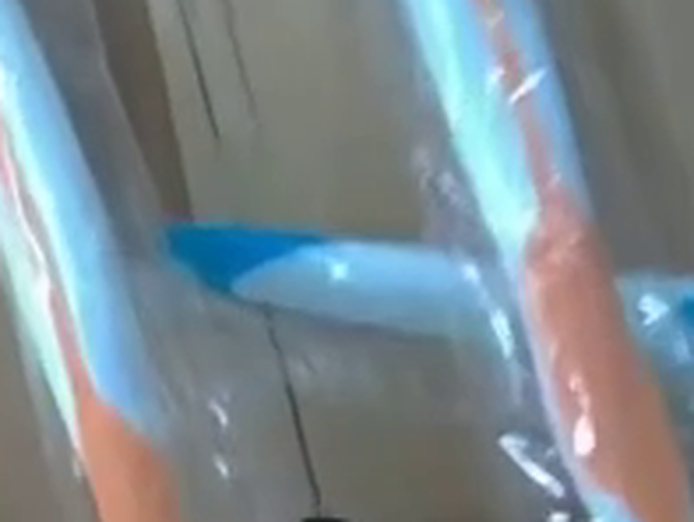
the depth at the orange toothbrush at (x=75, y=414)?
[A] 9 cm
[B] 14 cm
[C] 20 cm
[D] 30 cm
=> B
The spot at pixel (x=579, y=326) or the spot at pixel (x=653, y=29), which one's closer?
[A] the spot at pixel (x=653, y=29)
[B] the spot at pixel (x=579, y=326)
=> B
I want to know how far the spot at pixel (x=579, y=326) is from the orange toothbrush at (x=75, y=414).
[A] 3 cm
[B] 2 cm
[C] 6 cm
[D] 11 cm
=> C
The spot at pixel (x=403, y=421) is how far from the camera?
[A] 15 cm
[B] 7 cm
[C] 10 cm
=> A
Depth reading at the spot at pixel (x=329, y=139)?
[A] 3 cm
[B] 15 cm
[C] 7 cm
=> B
